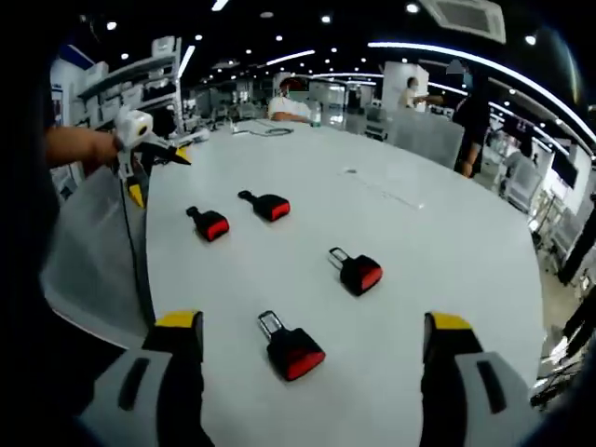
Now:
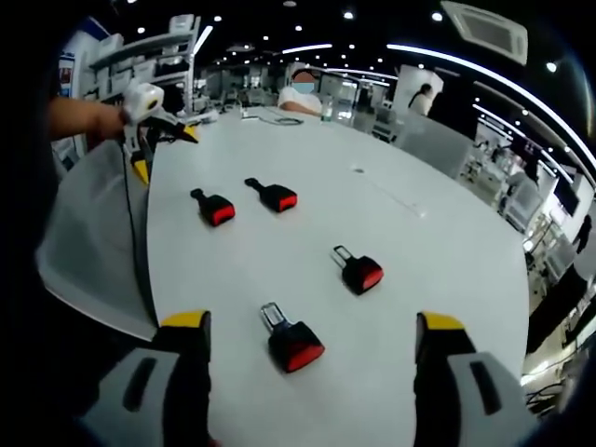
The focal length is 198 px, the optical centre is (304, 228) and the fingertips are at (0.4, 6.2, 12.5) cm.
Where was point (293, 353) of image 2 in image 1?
[292, 360]
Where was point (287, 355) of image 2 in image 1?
[286, 362]
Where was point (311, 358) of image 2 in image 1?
[312, 366]
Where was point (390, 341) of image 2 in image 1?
[394, 341]
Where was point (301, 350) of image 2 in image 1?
[301, 357]
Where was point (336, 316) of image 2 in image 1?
[336, 320]
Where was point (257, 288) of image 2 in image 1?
[254, 296]
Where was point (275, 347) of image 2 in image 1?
[273, 355]
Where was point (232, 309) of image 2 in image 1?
[230, 319]
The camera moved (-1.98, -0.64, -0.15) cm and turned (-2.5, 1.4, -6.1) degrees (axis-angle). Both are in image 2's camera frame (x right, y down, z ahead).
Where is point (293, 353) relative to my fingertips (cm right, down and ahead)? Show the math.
In image 1: (292, 360)
Lens distortion: too large to triangulate
Depth by eye ≈ 17.3 cm
Right of the camera ≈ -1.2 cm
Down from the camera ≈ 12.7 cm
From the fingertips = (right, down, depth) − fingertips = (-1.2, 12.7, 17.3) − (0.4, 6.2, 12.5) = (-1.6, 6.5, 4.8) cm
If I closed now, would that point be between the fingertips? no
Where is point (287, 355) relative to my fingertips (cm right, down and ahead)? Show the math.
In image 1: (286, 362)
Lens distortion: too large to triangulate
Depth by eye ≈ 17.2 cm
Right of the camera ≈ -1.8 cm
Down from the camera ≈ 13.0 cm
From the fingertips = (right, down, depth) − fingertips = (-1.8, 13.0, 17.2) − (0.4, 6.2, 12.5) = (-2.2, 6.8, 4.7) cm
If I closed now, would that point be between the fingertips? no
